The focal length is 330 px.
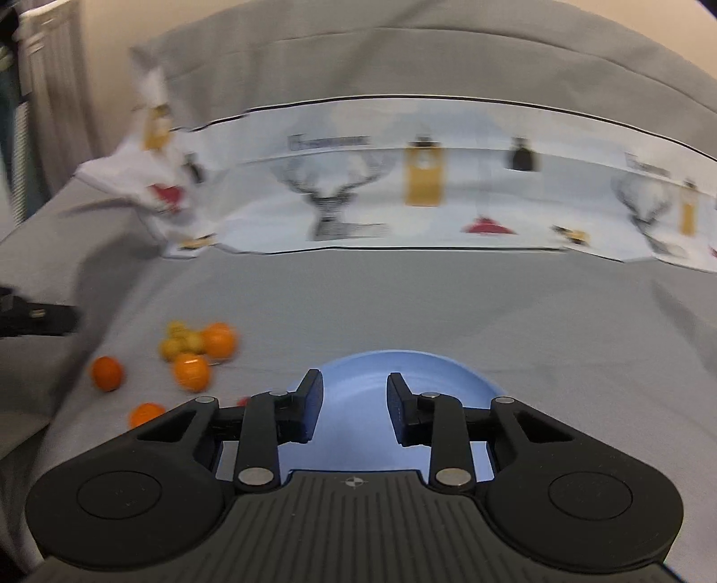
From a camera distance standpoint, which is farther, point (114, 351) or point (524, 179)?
point (524, 179)

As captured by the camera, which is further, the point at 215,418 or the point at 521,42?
the point at 521,42

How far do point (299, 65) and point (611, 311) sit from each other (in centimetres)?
58.9

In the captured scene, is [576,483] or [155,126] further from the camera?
[155,126]

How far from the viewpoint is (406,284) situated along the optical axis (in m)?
0.402

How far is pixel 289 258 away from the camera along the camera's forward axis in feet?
1.510

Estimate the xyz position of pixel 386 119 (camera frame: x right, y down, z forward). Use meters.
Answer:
(0.050, -0.297, 0.489)

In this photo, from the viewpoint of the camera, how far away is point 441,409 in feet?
0.295

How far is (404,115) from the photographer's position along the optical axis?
1.583 ft

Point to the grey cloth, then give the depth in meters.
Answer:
[448,305], 0.366 meters

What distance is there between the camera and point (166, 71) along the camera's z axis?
0.474 m

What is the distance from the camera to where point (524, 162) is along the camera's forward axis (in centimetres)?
47.8

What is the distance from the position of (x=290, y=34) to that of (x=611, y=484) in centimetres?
64.0

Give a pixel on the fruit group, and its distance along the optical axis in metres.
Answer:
[192,359], 0.289 metres

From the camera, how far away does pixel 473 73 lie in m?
0.431

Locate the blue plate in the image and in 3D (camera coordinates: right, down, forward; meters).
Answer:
(430, 366), at (0.065, 0.056, 0.281)

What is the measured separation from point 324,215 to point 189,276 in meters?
0.240

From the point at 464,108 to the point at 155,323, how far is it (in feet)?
1.828

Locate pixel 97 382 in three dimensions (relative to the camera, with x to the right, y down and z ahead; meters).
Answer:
(-0.278, 0.087, 0.272)

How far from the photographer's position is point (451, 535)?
4.2 cm
